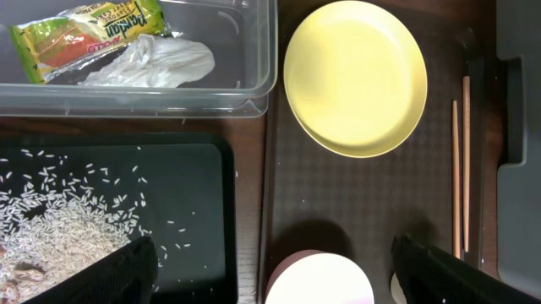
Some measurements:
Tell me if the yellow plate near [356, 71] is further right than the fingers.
yes
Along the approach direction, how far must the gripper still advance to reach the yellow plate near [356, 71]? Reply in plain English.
The along-axis distance from the fingertips to the yellow plate near [356, 71] works out to 27.9 cm.
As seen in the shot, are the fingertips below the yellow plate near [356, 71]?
Yes.
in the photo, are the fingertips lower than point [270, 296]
No.
